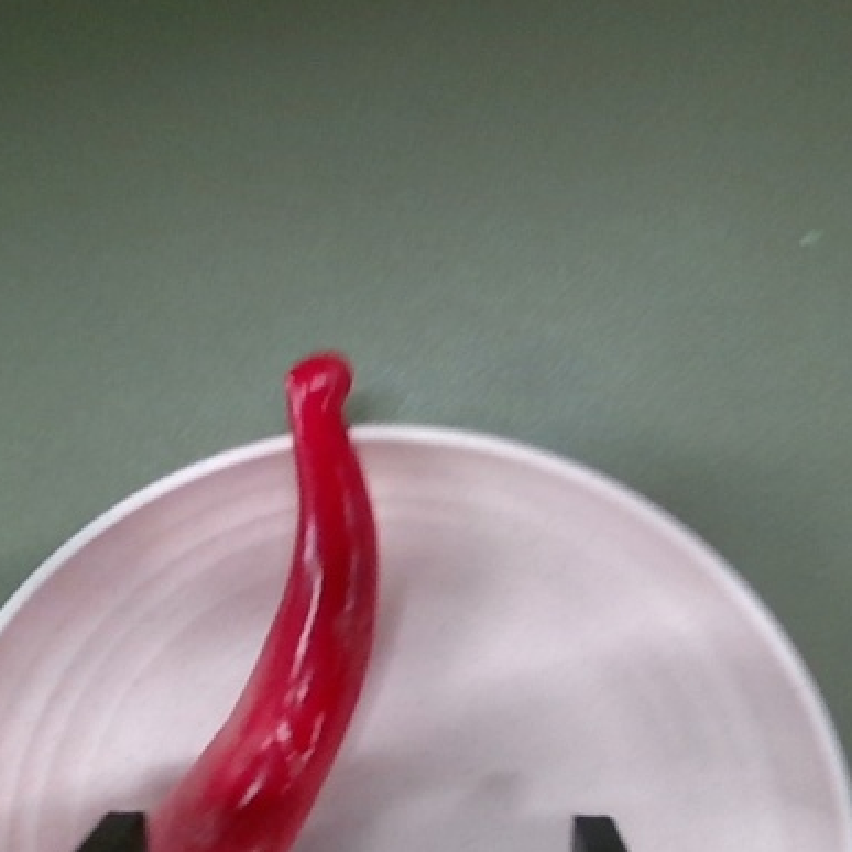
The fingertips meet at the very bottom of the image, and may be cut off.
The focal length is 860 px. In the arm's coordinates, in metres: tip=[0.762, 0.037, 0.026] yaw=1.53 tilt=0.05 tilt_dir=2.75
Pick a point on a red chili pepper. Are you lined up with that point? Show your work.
Red chili pepper: pixel (227, 820)
Going straight down, the gripper lands at: (366, 790)
Error right in the image ≈ -0.026 m
Error up in the image ≈ 0.004 m
Image right, in the arm's axes = (cos(yaw), sin(yaw)) = (cos(1.53), sin(1.53)) = (0.041, 0.999)
Image up, in the arm's axes = (-sin(yaw), cos(yaw)) = (-0.999, 0.041)
Move = error right · image right + error up · image up = -0.026 · (0.041, 0.999) + 0.004 · (-0.999, 0.041) = (-0.005, -0.026) m
Target = tip + move = (0.762, 0.037) + (-0.005, -0.026) = (0.757, 0.011) m
Distance to move = √((-0.005)² + (-0.026)²) = 0.026 m
Lined up (within 0.02 m)? 0.026 ≥ 0.02, so no
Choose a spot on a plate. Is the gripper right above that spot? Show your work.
Plate: pixel (575, 659)
Going straight down, the gripper lands at: (366, 790)
Error right in the image ≈ 0.047 m
Error up in the image ≈ 0.030 m
Image right, in the arm's axes = (cos(yaw), sin(yaw)) = (cos(1.53), sin(1.53)) = (0.041, 0.999)
Image up, in the arm's axes = (-sin(yaw), cos(yaw)) = (-0.999, 0.041)
Move = error right · image right + error up · image up = 0.047 · (0.041, 0.999) + 0.030 · (-0.999, 0.041) = (-0.028, 0.048) m
Target = tip + move = (0.762, 0.037) + (-0.028, 0.048) = (0.734, 0.085) m
Distance to move = √((-0.028)² + 0.048²) = 0.056 m
Lined up (within 0.02 m)? 0.056 ≥ 0.02, so no
